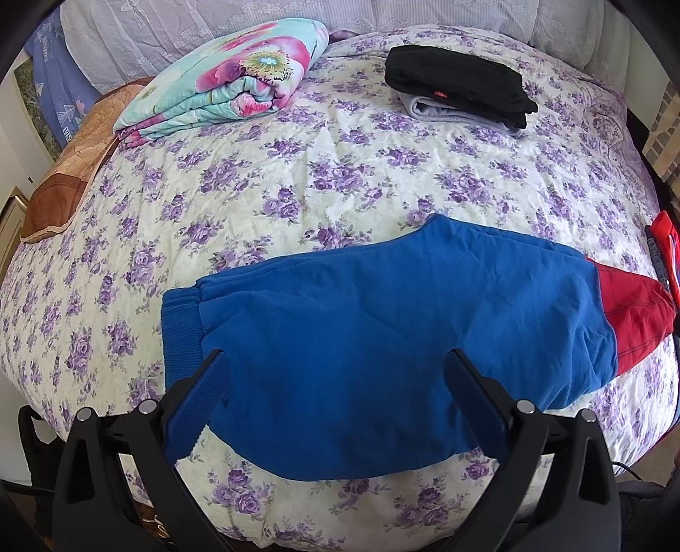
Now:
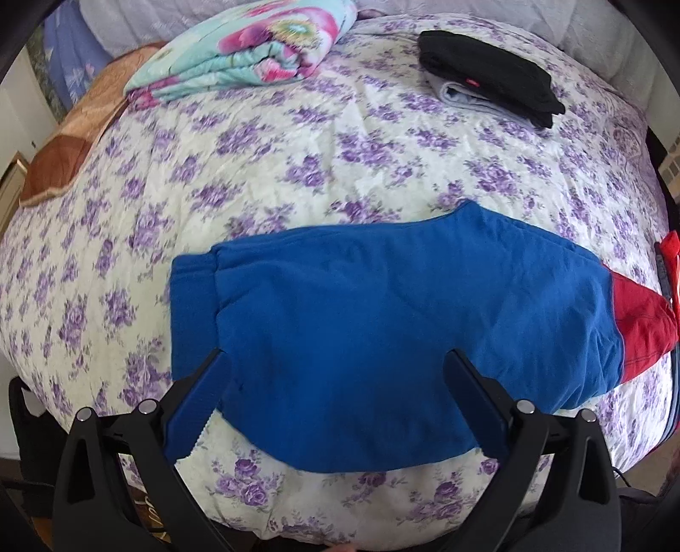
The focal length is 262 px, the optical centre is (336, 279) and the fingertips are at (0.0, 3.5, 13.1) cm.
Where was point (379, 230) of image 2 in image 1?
[349, 253]
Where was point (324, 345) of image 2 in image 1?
[301, 362]
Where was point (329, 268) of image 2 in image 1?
[300, 294]
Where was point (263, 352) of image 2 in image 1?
[244, 372]
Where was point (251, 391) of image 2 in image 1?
[237, 407]
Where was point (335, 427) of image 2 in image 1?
[316, 438]
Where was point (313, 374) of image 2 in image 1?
[292, 390]
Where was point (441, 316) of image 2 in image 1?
[413, 329]
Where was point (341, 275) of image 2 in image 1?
[311, 299]
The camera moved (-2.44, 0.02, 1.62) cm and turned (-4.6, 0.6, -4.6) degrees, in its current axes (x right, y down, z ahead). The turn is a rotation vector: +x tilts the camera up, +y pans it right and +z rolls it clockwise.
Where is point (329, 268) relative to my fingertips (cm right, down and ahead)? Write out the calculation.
Same point in image 1: (300, 294)
Lens distortion: small
With the camera's turn undone = (300, 294) rotated by (4.6, -0.6, 4.6) degrees = (297, 270)
Parallax in x = 297 - 329 = -32 px
Pixels from centre = 297 - 336 = -39 px
Depth = (focal length * move right - pixels from centre * move ahead) / parallax = (262 * (-2.44) - (-39) * 1.62) / (-32) = (-639.28 - (-63.18)) / (-32) = -576.1 / (-32) = 18.0 cm
Right of the camera = (x - centre x) * depth / focal length = (329 - 336) * 18.0 / 262 = -0.5 cm
Down from the camera = (y - centre y) * depth / focal length = (268 - 279) * 18.0 / 262 = -0.8 cm
From the fingertips = (right, down, depth) - fingertips = (-0.5, -0.8, 18.0) - (0.0, 3.5, 13.1) = (-0.5, -4.3, 4.9) cm
Between the fingers? no
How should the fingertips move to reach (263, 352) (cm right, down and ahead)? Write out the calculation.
Same point in image 1: (244, 372)
Lens distortion: too large to triangulate
Estimated depth ≈ 14.8 cm
Right of the camera ≈ -4.4 cm
Down from the camera ≈ 4.4 cm
From the fingertips = (right, down, depth) - fingertips = (-4.4, 4.4, 14.8) - (0.0, 3.5, 13.1) = (-4.4, 0.9, 1.7) cm
Between the fingers? maybe
